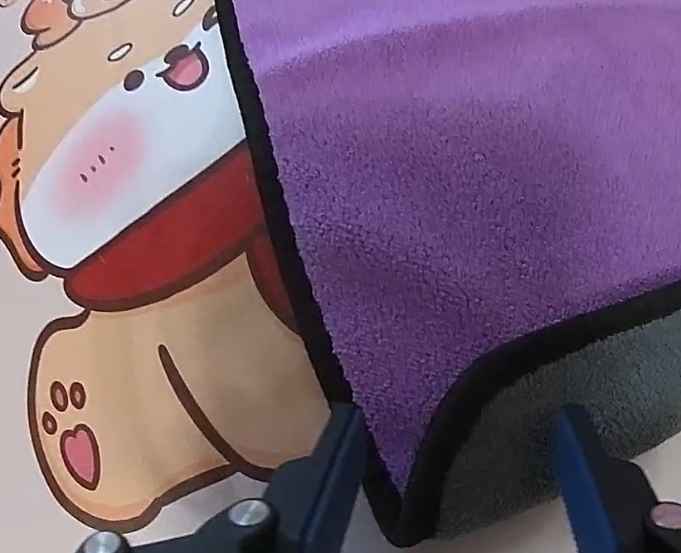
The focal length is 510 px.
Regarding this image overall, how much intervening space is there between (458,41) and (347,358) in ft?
0.391

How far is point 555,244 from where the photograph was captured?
14.6 cm

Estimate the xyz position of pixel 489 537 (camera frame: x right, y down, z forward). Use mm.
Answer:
(39, 74, 127)

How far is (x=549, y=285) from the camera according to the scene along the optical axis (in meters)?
0.143

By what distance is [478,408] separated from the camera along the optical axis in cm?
11.3

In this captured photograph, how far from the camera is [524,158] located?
0.155 metres

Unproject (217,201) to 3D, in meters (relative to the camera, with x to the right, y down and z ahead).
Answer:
(-0.040, -0.024, 0.160)

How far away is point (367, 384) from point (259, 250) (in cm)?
5.2

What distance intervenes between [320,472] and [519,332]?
3.00 inches

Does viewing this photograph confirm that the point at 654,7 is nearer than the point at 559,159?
No

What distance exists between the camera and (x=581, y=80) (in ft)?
0.539

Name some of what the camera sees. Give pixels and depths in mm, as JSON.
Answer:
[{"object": "purple towel", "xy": [522, 76], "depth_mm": 165}]

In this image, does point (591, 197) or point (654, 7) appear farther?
point (654, 7)

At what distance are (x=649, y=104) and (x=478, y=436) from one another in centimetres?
14.4

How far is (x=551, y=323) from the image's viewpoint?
12.9cm

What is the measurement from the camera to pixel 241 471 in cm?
13.6

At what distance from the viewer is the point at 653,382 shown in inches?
4.59
